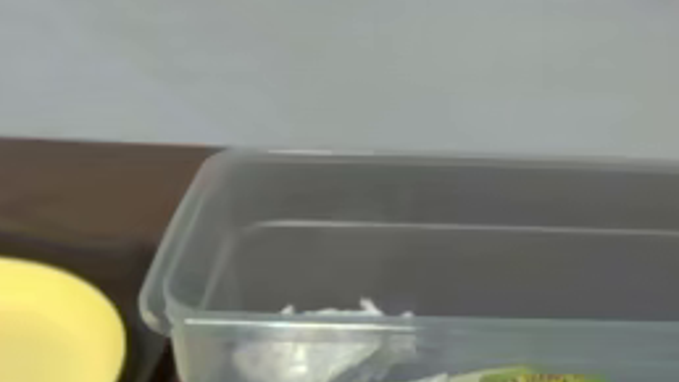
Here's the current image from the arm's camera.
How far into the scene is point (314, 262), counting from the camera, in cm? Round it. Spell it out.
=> thirty-seven centimetres
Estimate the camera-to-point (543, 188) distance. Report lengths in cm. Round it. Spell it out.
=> thirty-six centimetres
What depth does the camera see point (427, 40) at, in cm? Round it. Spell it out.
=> fifty-eight centimetres
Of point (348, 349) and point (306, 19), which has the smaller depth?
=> point (348, 349)
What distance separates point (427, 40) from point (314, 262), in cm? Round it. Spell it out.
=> twenty-six centimetres
